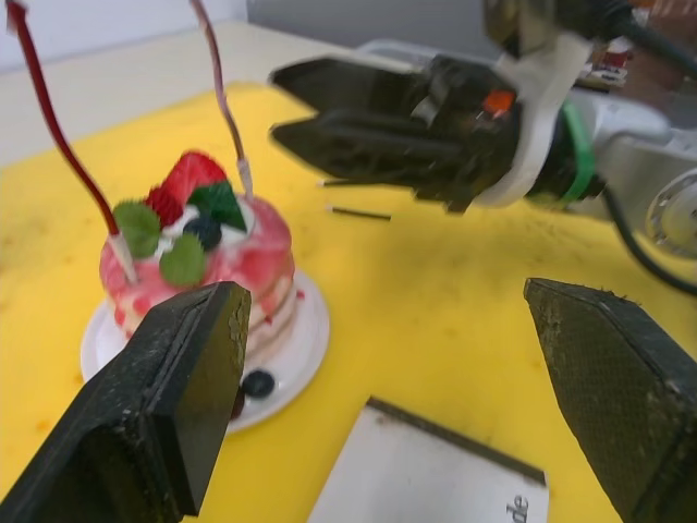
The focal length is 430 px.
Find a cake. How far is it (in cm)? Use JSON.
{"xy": [209, 234], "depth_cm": 17.5}
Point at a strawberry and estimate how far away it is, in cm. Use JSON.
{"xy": [197, 169], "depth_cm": 20.0}
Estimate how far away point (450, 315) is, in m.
0.26
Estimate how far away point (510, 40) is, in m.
0.17
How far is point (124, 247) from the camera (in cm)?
16.9
